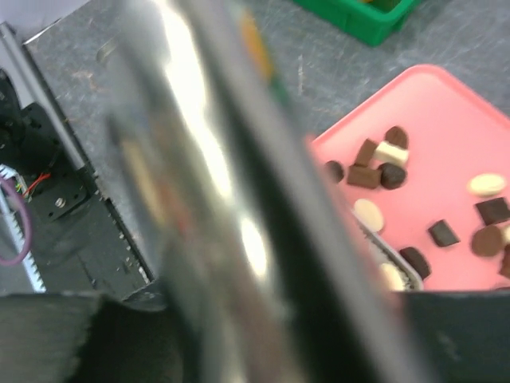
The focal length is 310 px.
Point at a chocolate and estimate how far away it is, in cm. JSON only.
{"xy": [492, 211], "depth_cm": 33.2}
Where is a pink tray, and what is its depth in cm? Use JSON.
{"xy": [459, 135], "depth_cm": 37.4}
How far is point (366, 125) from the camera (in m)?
0.39
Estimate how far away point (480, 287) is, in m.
0.32
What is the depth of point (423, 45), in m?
0.42
